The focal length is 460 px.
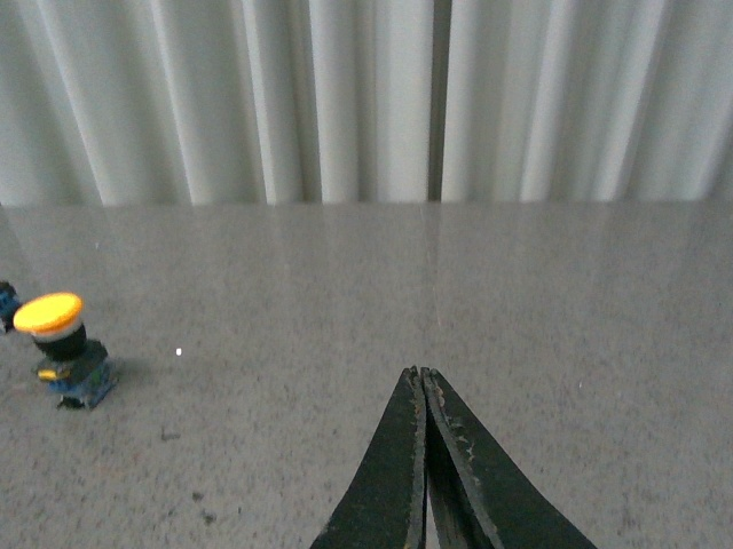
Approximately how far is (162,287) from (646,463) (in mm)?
443

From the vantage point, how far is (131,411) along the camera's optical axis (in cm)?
32.2

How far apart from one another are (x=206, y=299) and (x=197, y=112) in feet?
1.048

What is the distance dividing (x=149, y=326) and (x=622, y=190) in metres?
0.671

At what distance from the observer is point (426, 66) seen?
23.73 inches

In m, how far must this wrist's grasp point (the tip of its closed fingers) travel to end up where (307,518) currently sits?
0.192

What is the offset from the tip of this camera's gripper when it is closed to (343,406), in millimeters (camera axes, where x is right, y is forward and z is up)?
(-25, 224, -68)

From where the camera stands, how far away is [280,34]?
59.8cm

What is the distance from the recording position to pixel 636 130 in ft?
2.090

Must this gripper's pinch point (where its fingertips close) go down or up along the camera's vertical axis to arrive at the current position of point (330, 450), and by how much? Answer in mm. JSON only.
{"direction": "down", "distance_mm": 87}

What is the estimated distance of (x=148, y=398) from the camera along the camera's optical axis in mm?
333

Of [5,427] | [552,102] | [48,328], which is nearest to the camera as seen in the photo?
[48,328]

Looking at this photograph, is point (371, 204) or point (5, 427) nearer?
point (5, 427)

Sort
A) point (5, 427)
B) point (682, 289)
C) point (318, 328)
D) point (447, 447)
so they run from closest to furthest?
point (447, 447), point (5, 427), point (318, 328), point (682, 289)

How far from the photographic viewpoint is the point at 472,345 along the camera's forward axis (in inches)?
15.06

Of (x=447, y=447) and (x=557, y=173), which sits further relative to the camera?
(x=557, y=173)

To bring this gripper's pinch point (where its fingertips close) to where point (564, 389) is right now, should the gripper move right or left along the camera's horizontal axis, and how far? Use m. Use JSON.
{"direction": "right", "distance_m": 0.138}

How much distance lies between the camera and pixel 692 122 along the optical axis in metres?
0.648

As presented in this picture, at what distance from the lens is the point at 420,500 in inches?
2.48

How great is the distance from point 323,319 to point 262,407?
0.374 ft

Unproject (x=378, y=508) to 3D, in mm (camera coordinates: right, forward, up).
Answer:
(2, 61, -31)

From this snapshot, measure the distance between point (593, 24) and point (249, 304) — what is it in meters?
0.566

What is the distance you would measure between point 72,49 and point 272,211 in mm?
322

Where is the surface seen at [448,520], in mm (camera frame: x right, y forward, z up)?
(14, 76, -41)

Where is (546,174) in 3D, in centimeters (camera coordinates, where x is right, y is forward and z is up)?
(26.7, 67.5, 15.7)

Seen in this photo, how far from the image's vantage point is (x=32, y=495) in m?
0.265

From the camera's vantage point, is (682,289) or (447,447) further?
(682,289)
